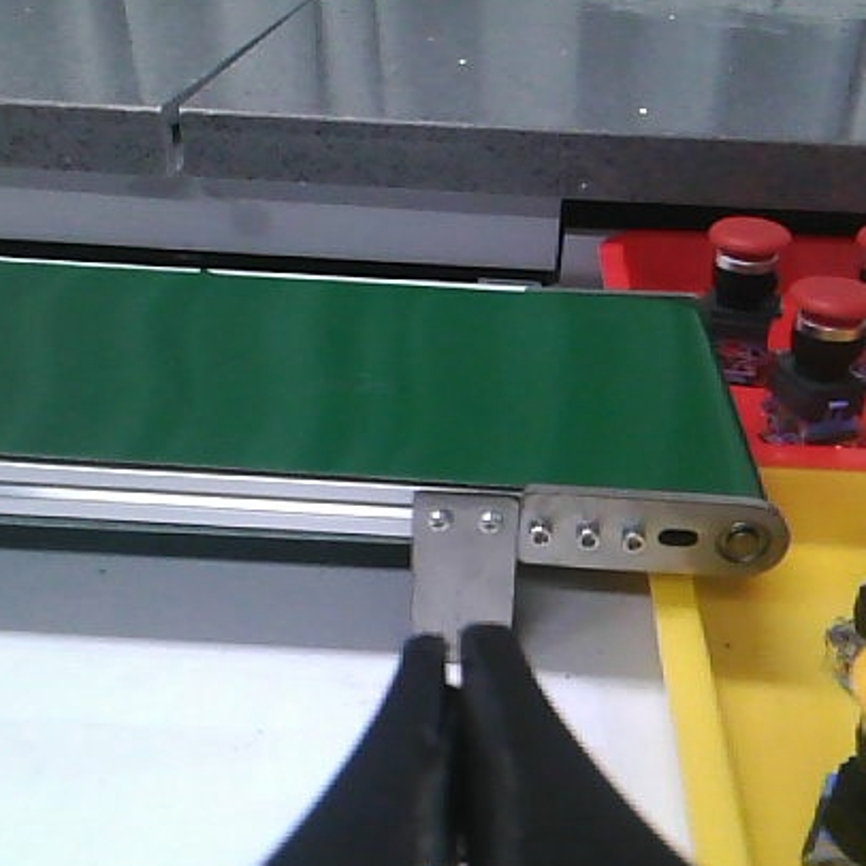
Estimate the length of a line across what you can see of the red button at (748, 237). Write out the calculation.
True size ≈ 3.7 cm
Opposite edges: (709, 237), (790, 237)
Size in pixels = 790 − 709 = 81 px
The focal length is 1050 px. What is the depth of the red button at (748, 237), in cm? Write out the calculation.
Depth = focal length × true size / size in pixels = 1050 × 3.7 / 81 = 48.0 cm
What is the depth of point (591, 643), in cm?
36.1
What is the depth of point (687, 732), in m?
0.29
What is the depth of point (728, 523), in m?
0.32
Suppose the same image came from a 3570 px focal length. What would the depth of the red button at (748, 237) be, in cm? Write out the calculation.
Depth = focal length × true size / size in pixels = 3570 × 3.7 / 81 = 163.1 cm
